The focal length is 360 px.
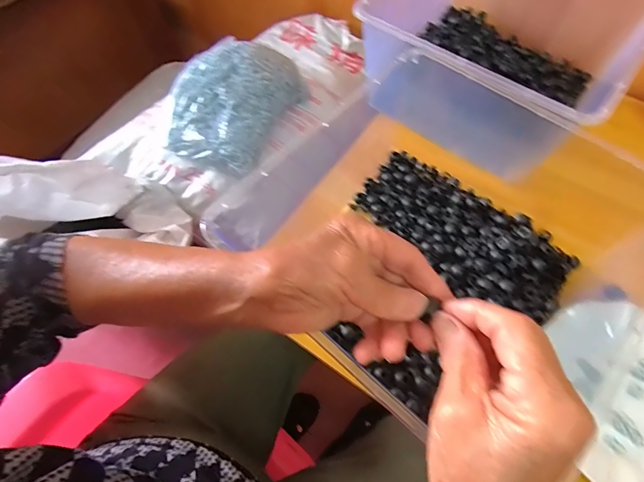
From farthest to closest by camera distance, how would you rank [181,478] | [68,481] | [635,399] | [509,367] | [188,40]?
[188,40], [635,399], [181,478], [68,481], [509,367]

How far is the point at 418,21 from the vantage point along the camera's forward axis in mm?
546

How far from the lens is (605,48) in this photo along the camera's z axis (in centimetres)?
52.8

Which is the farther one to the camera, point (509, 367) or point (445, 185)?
point (445, 185)

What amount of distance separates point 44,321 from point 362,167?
14.35 inches

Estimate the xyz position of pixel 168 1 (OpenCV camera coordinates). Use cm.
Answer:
(-41.6, -65.2, 99.0)

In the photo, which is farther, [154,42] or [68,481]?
[154,42]

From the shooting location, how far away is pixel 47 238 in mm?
263

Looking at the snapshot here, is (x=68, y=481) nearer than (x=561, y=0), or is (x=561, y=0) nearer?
(x=68, y=481)

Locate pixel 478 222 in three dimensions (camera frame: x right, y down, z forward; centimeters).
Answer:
(17.9, -2.2, 41.8)

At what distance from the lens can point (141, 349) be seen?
68.0 centimetres

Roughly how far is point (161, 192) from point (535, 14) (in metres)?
0.637

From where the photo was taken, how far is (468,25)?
0.573m

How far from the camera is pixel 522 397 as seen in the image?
0.518 feet

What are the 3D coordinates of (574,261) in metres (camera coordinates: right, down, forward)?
(0.278, 0.023, 0.402)

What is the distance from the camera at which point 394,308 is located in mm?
218

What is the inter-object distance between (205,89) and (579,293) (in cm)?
56.3

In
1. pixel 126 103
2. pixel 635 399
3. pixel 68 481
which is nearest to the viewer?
pixel 68 481

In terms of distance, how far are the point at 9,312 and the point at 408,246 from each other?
0.260 metres

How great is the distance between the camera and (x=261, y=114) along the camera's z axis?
55.7 cm

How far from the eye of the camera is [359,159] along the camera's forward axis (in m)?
0.476

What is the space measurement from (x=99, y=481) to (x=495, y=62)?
65.4 centimetres

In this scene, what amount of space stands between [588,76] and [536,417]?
1.968 ft
